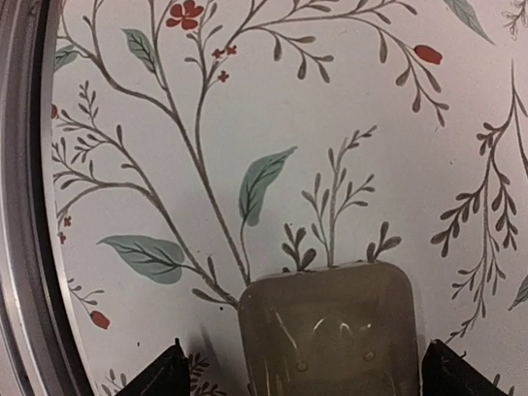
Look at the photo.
<question>Please report the distance between the fingertips and the remote control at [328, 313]. Measure in metres. A rough figure will do. Just the number.</question>
<answer>0.03</answer>
